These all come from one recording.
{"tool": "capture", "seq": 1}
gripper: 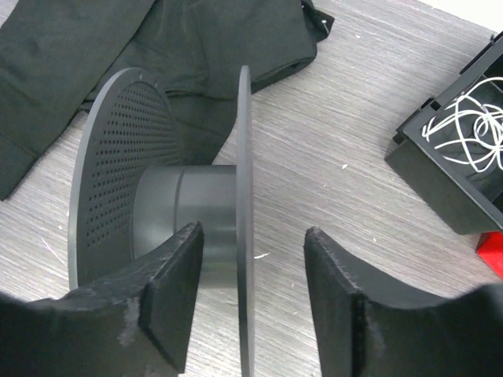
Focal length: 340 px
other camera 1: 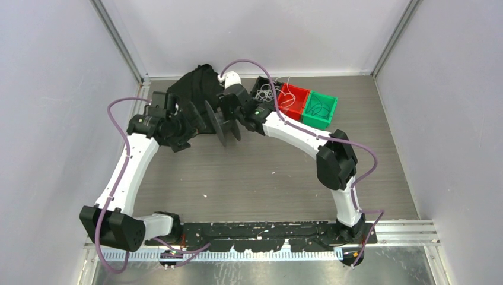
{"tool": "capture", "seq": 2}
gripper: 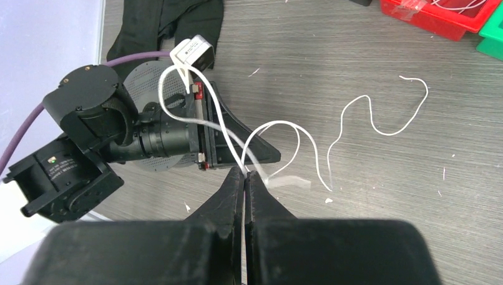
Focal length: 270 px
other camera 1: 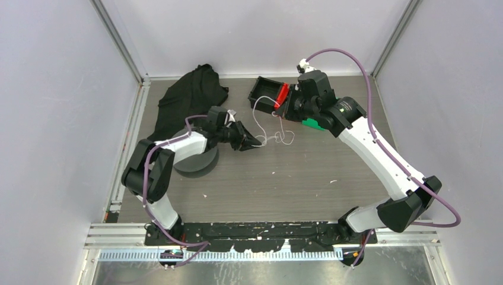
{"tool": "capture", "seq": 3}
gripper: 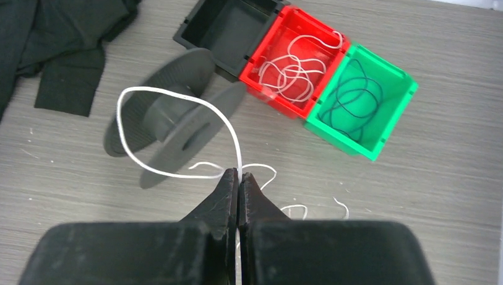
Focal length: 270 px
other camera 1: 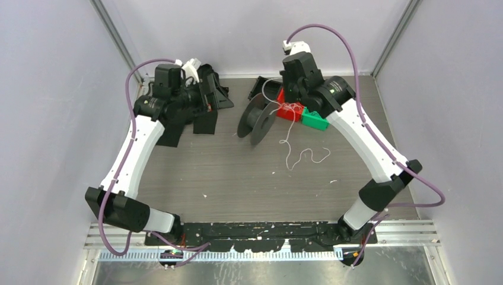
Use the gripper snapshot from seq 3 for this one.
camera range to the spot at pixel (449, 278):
470 millimetres
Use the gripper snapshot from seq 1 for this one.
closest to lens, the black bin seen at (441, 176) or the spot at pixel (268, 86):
the black bin seen at (441, 176)
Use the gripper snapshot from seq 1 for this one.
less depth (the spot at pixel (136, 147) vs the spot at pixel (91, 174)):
the spot at pixel (91, 174)
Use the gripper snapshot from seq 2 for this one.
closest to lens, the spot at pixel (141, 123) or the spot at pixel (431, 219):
the spot at pixel (141, 123)
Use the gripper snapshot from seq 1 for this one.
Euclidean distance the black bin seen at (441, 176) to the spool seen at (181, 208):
213 millimetres
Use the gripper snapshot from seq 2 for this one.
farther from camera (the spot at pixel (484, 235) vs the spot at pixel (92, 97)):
the spot at pixel (484, 235)
